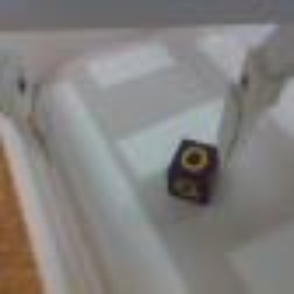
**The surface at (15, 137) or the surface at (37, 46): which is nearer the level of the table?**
the surface at (37, 46)

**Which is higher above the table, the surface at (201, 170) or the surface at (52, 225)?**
the surface at (52, 225)

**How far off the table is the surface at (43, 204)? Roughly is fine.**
roughly 4 in

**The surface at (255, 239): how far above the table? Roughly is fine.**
roughly 0 in

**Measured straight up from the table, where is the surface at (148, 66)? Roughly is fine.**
roughly 0 in

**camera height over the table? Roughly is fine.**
roughly 11 in

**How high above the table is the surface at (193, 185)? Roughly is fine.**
roughly 1 in

